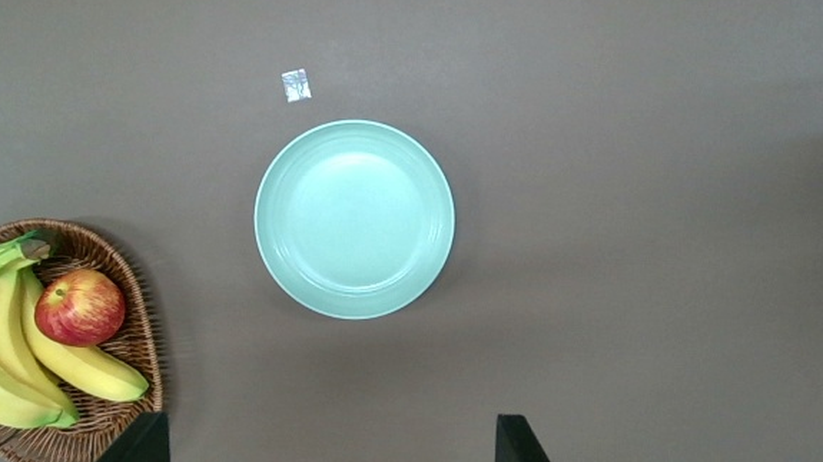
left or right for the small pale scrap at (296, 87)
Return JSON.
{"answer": "left"}
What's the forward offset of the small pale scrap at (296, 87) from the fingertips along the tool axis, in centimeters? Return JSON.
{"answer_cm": 41.1}
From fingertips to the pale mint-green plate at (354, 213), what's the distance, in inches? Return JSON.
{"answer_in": 16.0}
